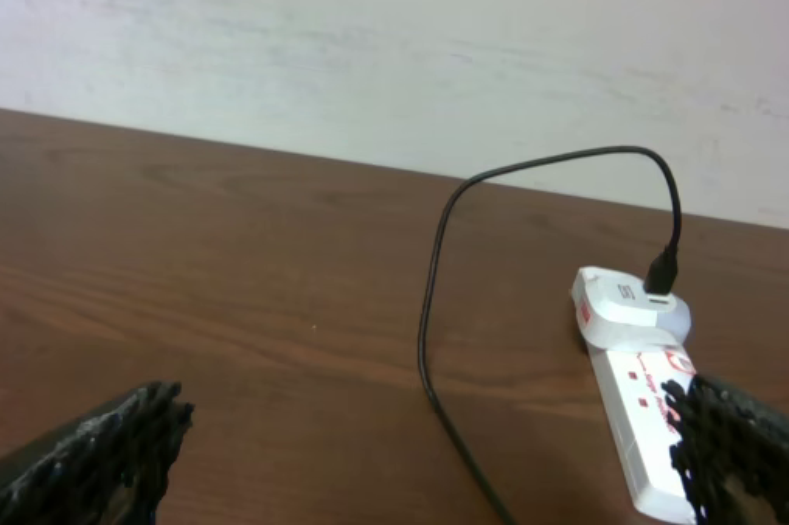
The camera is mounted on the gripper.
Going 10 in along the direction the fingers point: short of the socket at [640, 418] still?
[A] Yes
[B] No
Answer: [B]
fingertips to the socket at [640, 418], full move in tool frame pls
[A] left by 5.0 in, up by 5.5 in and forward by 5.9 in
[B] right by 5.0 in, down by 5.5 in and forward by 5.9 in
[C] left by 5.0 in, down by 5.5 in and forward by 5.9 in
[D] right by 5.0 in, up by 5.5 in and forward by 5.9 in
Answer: [B]
